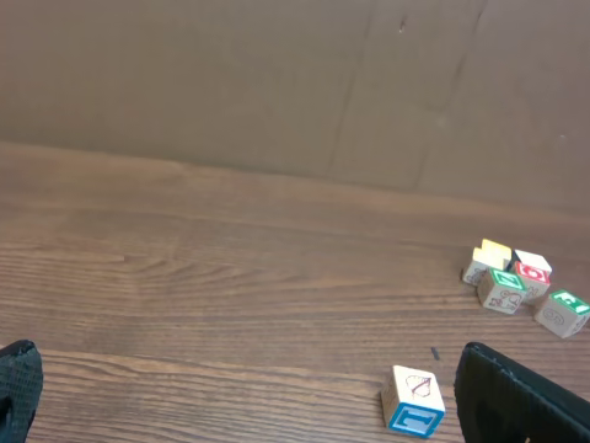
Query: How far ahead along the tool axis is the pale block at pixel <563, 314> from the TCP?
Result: 229 mm
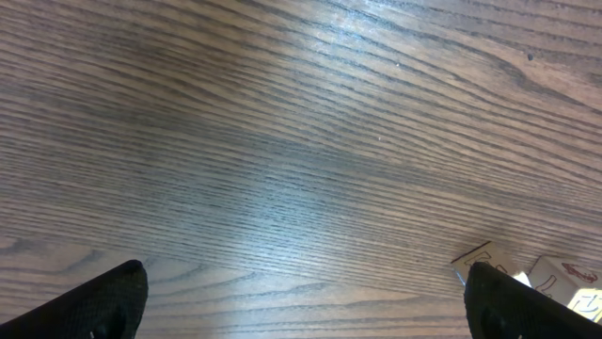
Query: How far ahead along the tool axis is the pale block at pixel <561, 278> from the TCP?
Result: 75 mm
